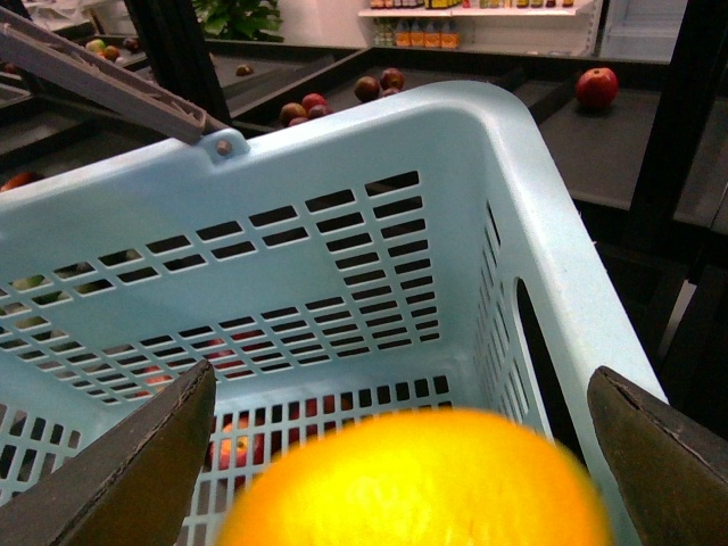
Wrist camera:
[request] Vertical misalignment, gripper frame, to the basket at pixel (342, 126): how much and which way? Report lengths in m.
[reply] up 0.027
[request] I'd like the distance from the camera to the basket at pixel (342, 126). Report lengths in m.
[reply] 0.201
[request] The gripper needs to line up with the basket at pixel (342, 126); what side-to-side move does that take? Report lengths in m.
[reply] left 0.018
